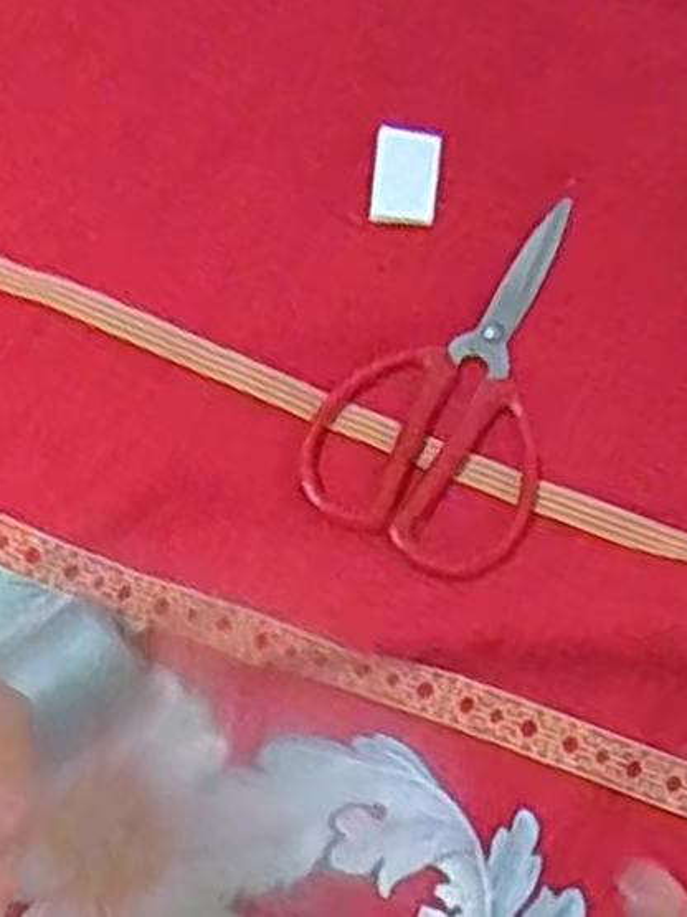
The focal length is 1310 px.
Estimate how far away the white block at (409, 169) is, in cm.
48.5
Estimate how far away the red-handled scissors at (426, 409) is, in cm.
46.9
